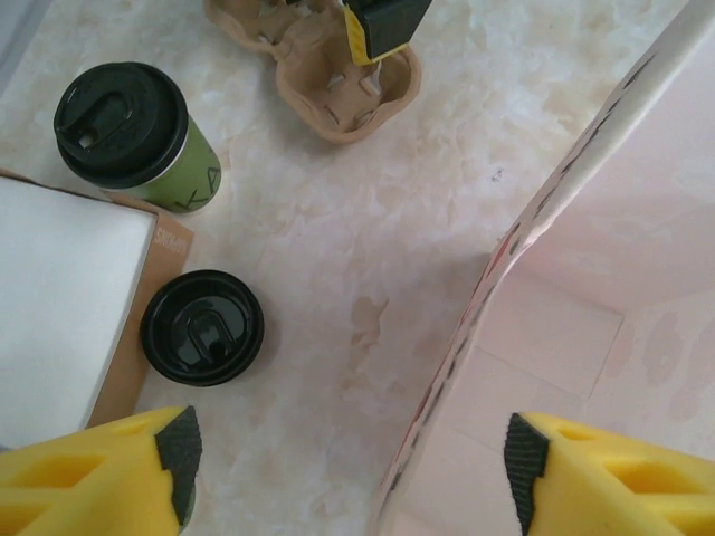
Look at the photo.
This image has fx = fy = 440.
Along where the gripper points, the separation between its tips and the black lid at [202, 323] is 22.5 centimetres.
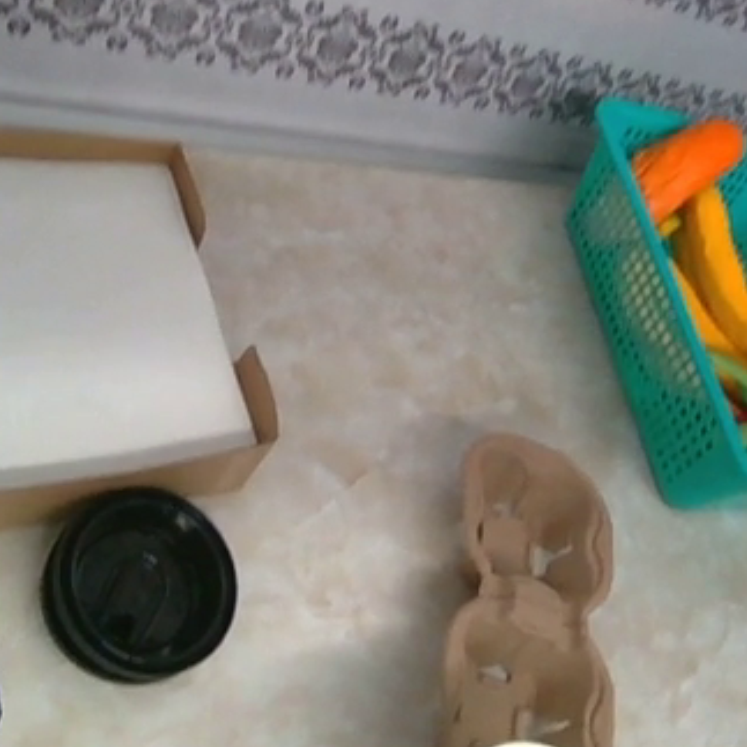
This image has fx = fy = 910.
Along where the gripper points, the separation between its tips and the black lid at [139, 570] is 27.5 centimetres.
